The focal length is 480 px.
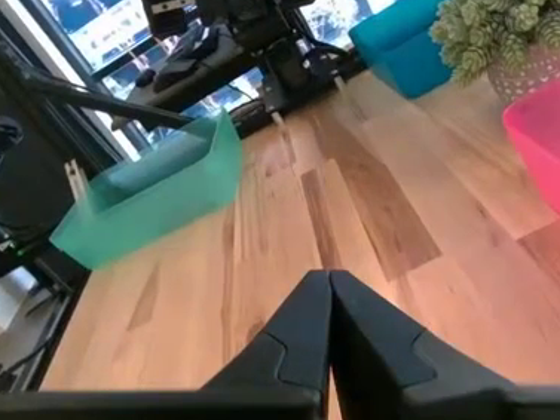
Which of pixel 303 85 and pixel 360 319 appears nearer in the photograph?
pixel 360 319

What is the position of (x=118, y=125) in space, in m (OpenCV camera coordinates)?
(-0.252, -0.132, 0.756)

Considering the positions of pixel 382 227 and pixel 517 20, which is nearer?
pixel 517 20

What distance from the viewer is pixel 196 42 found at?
110.4 cm

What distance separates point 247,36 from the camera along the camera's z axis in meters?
0.683

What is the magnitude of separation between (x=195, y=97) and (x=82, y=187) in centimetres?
43.0

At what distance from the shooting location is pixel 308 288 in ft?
0.311

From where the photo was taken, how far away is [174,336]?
42.9cm

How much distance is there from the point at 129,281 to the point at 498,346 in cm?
42.2

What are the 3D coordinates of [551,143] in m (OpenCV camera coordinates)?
(0.185, -0.046, 0.324)

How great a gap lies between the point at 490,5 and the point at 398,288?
22.0 centimetres

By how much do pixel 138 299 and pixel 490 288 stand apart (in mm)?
360

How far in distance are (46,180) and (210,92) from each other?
210.3cm

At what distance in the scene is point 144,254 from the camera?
0.605m

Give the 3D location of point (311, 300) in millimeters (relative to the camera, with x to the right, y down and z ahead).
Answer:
(6, 17, 88)

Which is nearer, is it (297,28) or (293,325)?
(293,325)

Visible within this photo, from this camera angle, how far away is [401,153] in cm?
47.3

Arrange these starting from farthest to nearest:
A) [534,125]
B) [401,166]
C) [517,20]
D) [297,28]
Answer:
[297,28]
[401,166]
[517,20]
[534,125]

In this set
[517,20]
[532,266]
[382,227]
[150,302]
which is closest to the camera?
[532,266]

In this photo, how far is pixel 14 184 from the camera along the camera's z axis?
273.7 centimetres

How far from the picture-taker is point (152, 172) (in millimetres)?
762

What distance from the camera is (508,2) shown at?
0.349 metres

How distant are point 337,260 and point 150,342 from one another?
188mm
